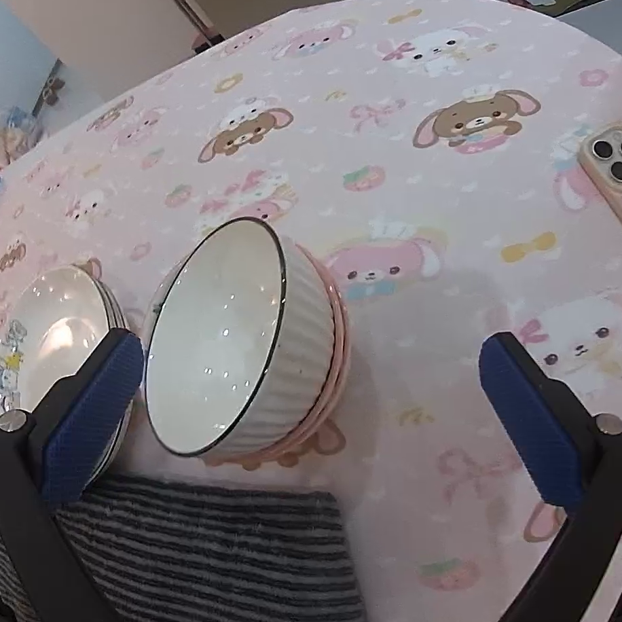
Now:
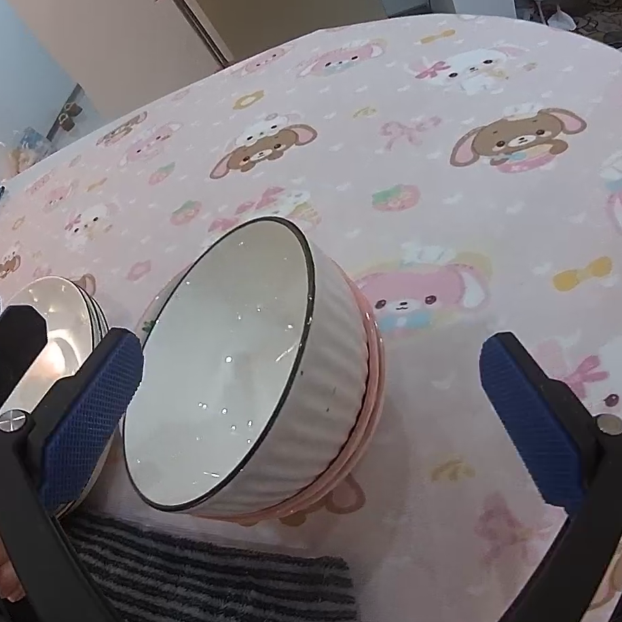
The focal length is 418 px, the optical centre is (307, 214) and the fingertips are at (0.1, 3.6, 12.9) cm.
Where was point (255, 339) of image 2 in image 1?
[245, 315]
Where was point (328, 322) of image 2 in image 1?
[298, 307]
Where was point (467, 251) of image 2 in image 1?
[426, 226]
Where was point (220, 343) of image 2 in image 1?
[216, 320]
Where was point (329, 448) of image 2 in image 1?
[307, 400]
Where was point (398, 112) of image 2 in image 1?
[366, 95]
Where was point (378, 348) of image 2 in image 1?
[343, 319]
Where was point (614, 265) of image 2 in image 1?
[557, 239]
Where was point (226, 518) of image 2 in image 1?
[232, 460]
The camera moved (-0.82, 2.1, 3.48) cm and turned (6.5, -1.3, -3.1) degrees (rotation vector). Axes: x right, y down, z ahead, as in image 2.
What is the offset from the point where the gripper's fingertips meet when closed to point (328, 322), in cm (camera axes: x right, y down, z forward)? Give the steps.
In image 1: (298, 307)
Lens distortion: small
With the camera's turn undone = (298, 307) rotated by (-6.5, 1.3, 3.1) degrees = (301, 358)
Parallax in y = 358 - 322 = 36 px
Pixels from centre = 358 - 214 = 144 px
Depth = (focal length * move down - pixels from centre * move ahead) / parallax = (418 * 2.1 - 144 * 3.48) / 36 = (877.8 - 501.12) / 36 = 376.68 / 36 = 10.5 cm
Right of the camera = (x - centre x) * depth / focal length = (328 - 307) * 10.5 / 418 = 0.5 cm
Down from the camera = (y - centre y) * depth / focal length = (322 - 214) * 10.5 / 418 = 2.7 cm
From the fingertips = (right, down, depth) - fingertips = (0.5, 2.7, 10.5) - (0.1, 3.6, 12.9) = (0.4, -0.9, -2.4) cm
Between the fingers? maybe
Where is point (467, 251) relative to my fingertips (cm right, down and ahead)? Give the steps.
In image 1: (426, 226)
Lens distortion: too large to triangulate
Estimated depth: about 21.9 cm
Right of the camera: about 8.9 cm
Down from the camera: about 2.1 cm
From the fingertips = (right, down, depth) - fingertips = (8.9, 2.1, 21.9) - (0.1, 3.6, 12.9) = (8.8, -1.5, 9.0) cm
Between the fingers? no
